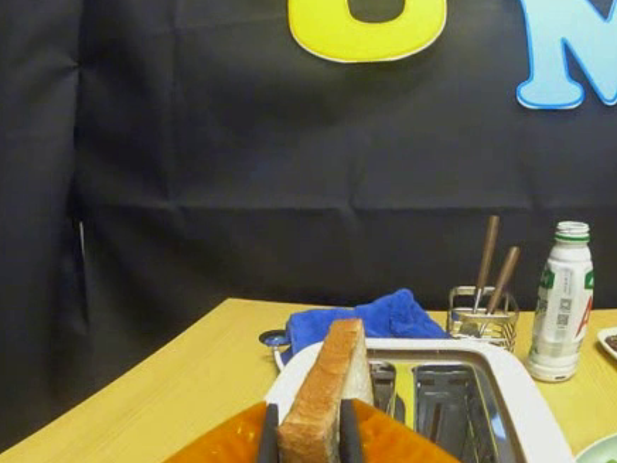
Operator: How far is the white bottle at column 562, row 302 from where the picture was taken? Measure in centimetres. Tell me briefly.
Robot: Looks like 44.6 centimeters.
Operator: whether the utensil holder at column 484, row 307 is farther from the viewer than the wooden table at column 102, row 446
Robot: Yep.
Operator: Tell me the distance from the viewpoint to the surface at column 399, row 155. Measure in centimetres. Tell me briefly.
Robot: Roughly 74.3 centimeters from the viewpoint.
